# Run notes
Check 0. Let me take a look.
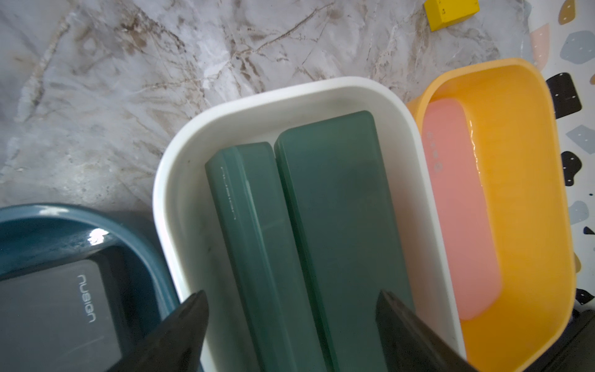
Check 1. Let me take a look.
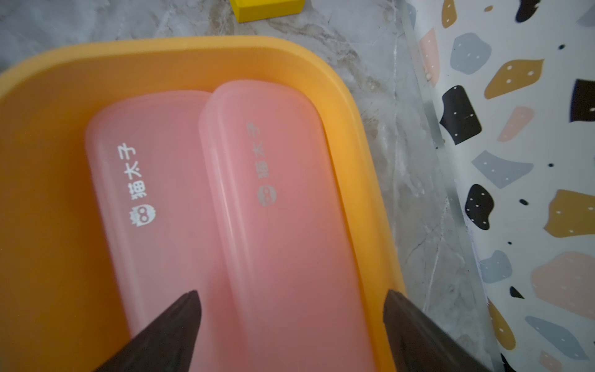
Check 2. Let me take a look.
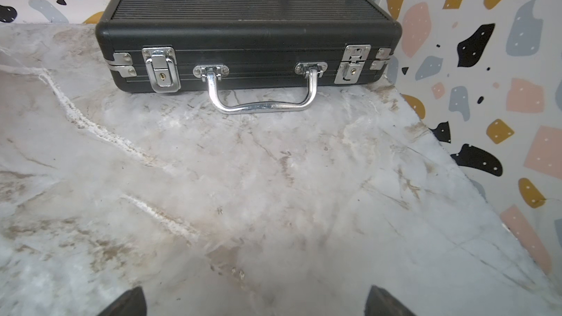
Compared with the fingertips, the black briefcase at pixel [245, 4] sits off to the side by 14mm to the left.
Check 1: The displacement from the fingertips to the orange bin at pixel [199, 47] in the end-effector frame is 43mm to the left, 97mm up and 47mm forward.
